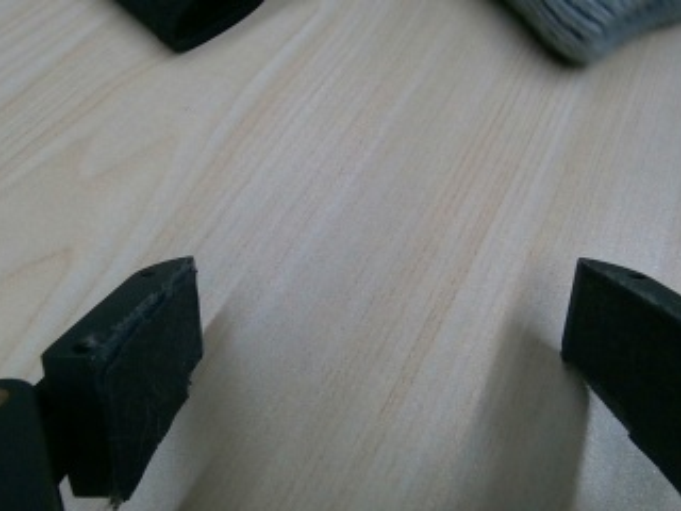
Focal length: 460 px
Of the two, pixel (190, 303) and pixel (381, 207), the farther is pixel (381, 207).
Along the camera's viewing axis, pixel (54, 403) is 6.2 centimetres out.
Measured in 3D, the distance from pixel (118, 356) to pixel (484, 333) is 7.8 centimetres.
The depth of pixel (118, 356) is 6.3 centimetres.
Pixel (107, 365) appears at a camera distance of 6.1 centimetres.
